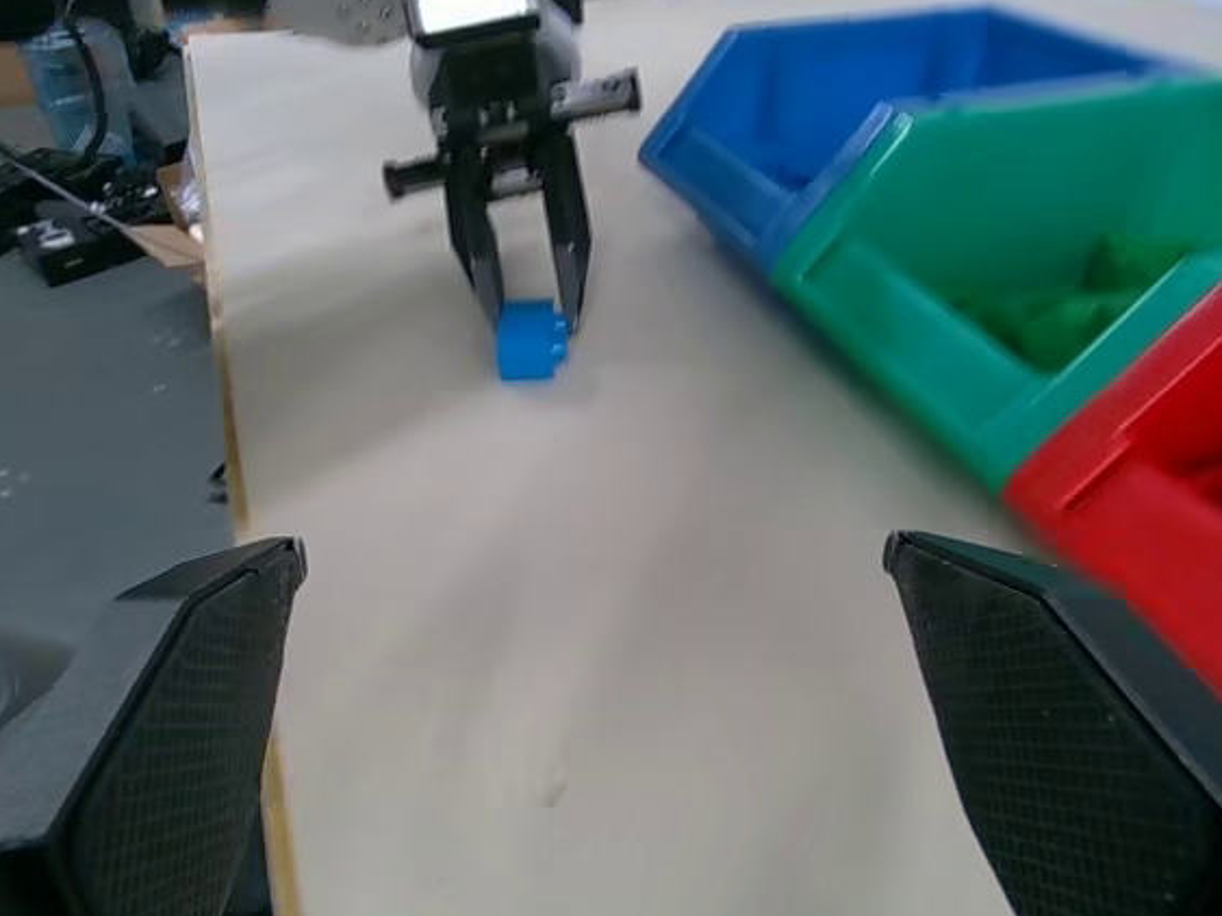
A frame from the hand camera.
Suppose wrapping paper unrolled sideways across the frame reached the red block located at <1147, 489> first and the green block located at <958, 320> second. Which edge, right or left, did it start at? -> right
Sorting objects by depth in ascending order, with depth measured from the camera, which comes first, the blue block located at <530, 337> or the red block located at <1147, 489>? -> the red block
If only the left half of the picture were blacked out, would the red block located at <1147, 489> be mostly blacked out too? -> no
Which sits closer to the frame's left border: the blue block located at <530, 337> or the green block located at <958, 320>? -> the blue block
